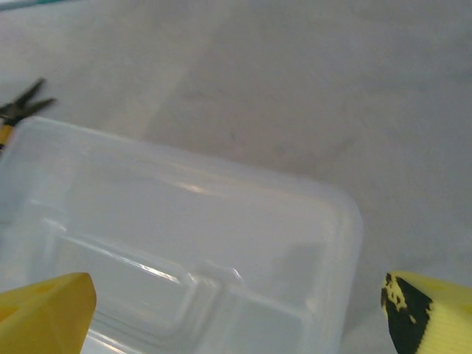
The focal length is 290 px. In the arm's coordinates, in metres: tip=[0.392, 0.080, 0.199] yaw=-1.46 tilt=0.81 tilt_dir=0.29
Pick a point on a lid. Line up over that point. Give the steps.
Lid: pixel (210, 254)
Where the gripper would land: (272, 281)
Error right in the image ≈ -0.059 m
Error up in the image ≈ 0.025 m
Image right, in the arm's axes = (cos(yaw), sin(yaw)) = (cos(-1.46), sin(-1.46)) = (0.111, -0.994)
Image up, in the arm's axes = (-sin(yaw), cos(yaw)) = (0.994, 0.111)
Move = error right × image right + error up × image up = -0.059 × (0.111, -0.994) + 0.025 × (0.994, 0.111) = (0.018, 0.061) m
New position = tip + move = (0.392, 0.080) + (0.018, 0.061) = (0.410, 0.141) m
Distance to move = √(0.018² + 0.061²) = 0.064 m
Lined up to begin with (within 0.02 m)? 0.064 ≥ 0.02, so no
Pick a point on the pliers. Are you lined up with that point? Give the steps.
Pliers: pixel (15, 110)
Where the gripper would land: (272, 281)
Error right in the image ≈ -0.328 m
Error up in the image ≈ 0.215 m
Image right, in the arm's axes = (cos(yaw), sin(yaw)) = (cos(-1.46), sin(-1.46)) = (0.111, -0.994)
Image up, in the arm's axes = (-sin(yaw), cos(yaw)) = (0.994, 0.111)
Move = error right × image right + error up × image up = -0.328 × (0.111, -0.994) + 0.215 × (0.994, 0.111) = (0.177, 0.350) m
New position = tip + move = (0.392, 0.080) + (0.177, 0.350) = (0.569, 0.430) m
Distance to move = √(0.177² + 0.350²) = 0.392 m
Lined up (within 0.02 m)? 0.392 ≥ 0.02, so no
